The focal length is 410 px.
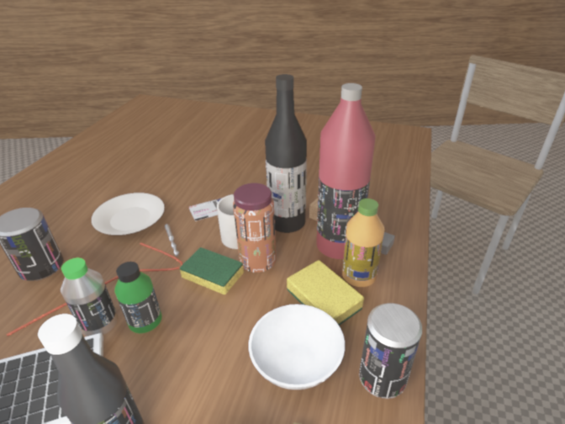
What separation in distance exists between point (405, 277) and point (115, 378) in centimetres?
49.1

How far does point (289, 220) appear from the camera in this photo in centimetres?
80.6

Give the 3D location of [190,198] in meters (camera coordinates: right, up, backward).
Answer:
(-0.204, 0.031, -0.928)

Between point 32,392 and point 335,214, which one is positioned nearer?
point 32,392

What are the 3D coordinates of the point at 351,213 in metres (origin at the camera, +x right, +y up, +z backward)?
(0.118, -0.002, -0.696)

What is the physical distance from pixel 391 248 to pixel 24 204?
31.03 inches

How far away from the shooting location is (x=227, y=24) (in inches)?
102.30

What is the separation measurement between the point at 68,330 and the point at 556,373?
5.488 feet

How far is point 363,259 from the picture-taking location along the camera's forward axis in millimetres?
665

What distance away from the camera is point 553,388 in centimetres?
140.4

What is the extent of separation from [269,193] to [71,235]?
43.6 centimetres

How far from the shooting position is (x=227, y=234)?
0.774 metres

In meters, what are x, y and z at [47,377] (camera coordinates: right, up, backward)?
(-0.317, -0.224, -0.573)

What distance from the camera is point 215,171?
1018 millimetres

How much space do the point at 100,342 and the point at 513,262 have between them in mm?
1874

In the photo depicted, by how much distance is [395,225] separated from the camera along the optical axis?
32.83 inches

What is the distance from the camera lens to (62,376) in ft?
1.288

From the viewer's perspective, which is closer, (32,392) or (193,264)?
(32,392)

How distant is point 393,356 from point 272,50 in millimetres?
2545

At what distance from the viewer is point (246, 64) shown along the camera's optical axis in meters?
2.750
